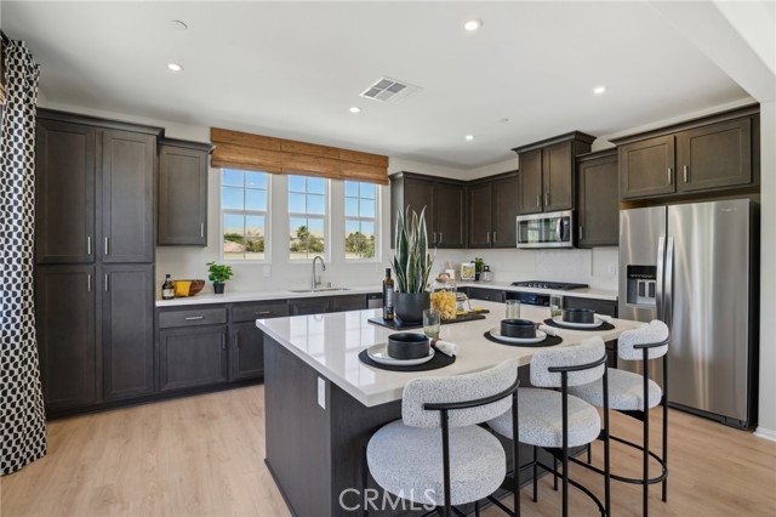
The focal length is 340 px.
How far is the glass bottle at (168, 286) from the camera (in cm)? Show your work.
Edges: (168, 273), (168, 299)
True span ≈ 25.5 cm
Span in the image = 299 - 273 = 26 px
Depth = focal length × true span / span in the image = 340 × 25.5 / 26 = 333.5 cm
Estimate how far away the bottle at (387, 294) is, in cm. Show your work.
Edges: (388, 268), (388, 320)
True span ≈ 33.7 cm
Span in the image = 320 - 268 = 52 px
Depth = focal length × true span / span in the image = 340 × 33.7 / 52 = 220.3 cm
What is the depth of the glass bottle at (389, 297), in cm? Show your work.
Edges: (388, 268), (388, 320)
True span ≈ 33.7 cm
Span in the image = 320 - 268 = 52 px
Depth = focal length × true span / span in the image = 340 × 33.7 / 52 = 220.3 cm
